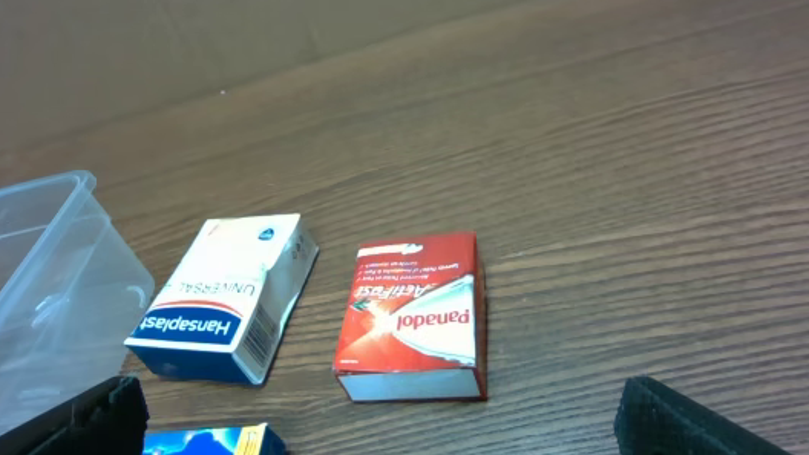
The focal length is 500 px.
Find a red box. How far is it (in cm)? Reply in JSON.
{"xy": [411, 356], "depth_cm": 23.5}
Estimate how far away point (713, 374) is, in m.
0.220
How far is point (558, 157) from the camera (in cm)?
35.3
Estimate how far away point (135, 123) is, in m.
0.622
